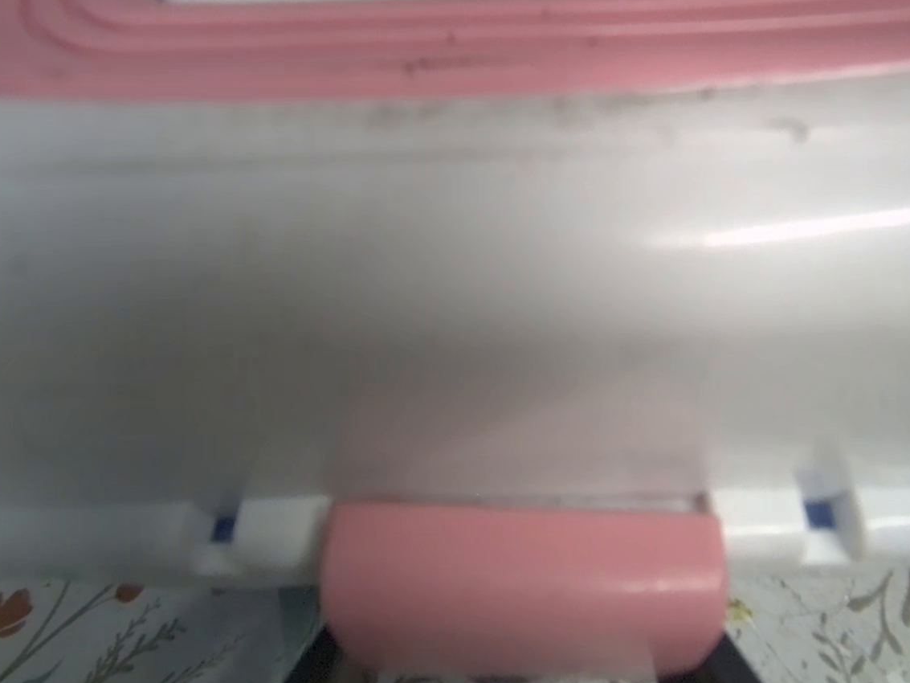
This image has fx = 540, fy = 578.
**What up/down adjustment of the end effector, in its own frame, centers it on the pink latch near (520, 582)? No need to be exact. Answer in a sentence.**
In the wrist camera image, the vertical offset of the pink latch near (520, 582) from the gripper's pointing line is 31 mm up.

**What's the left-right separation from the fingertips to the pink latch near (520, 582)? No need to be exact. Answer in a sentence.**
The left-right offset of the pink latch near (520, 582) with respect to the end effector is 1 mm right.

